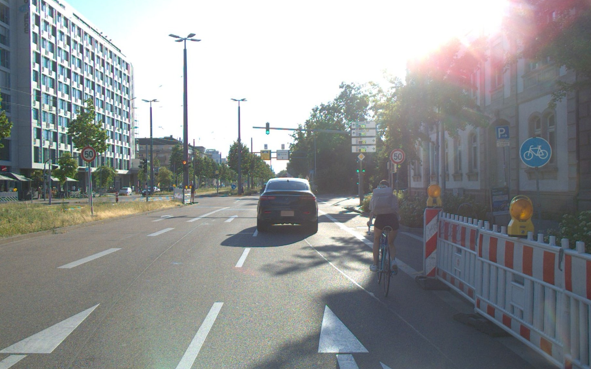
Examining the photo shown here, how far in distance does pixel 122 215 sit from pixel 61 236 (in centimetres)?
799

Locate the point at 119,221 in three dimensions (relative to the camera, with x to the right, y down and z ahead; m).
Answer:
(-7.20, 1.45, 21.36)

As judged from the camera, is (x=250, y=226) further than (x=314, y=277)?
Yes

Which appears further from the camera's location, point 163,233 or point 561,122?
point 561,122

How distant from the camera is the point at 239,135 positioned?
2781 inches

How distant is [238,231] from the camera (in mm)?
17244

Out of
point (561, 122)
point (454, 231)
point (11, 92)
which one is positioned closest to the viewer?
point (454, 231)

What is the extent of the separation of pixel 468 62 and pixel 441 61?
1.43m

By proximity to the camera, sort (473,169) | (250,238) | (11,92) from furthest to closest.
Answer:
(11,92) > (473,169) > (250,238)

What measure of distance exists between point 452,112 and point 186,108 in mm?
25746

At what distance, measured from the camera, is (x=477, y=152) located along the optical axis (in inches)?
1042

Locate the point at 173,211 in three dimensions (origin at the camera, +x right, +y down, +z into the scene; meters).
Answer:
(-6.68, 1.43, 28.64)

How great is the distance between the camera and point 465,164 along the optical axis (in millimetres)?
28348

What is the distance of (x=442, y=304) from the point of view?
6.92 m

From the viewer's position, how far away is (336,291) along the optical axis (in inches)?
301

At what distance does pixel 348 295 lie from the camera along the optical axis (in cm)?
738

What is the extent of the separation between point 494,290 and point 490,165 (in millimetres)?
21002

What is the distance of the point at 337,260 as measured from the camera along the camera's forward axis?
35.3ft

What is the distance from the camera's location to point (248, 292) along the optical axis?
294 inches

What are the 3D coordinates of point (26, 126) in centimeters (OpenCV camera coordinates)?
(-4069, -834, 7925)

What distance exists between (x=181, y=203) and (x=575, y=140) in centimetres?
2553

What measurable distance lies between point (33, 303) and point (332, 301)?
12.6 feet

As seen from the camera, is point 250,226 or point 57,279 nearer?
point 57,279
